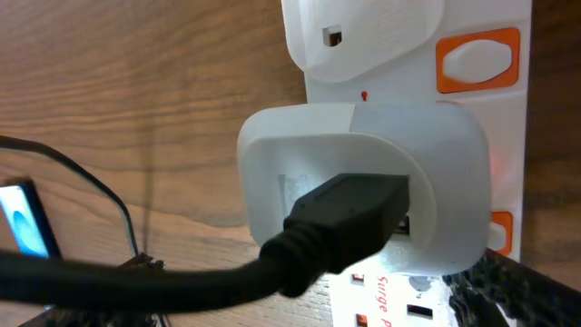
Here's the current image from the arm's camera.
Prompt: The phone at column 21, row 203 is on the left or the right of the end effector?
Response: Left.

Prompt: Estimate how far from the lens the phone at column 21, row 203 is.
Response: 11.5 in.

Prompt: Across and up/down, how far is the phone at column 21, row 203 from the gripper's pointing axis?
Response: 10.6 in left and 3.5 in down.

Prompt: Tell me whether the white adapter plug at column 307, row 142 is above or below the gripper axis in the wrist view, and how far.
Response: 1.8 in up.

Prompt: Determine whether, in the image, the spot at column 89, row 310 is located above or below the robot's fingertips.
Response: Below.

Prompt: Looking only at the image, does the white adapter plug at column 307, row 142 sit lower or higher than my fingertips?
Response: Higher.

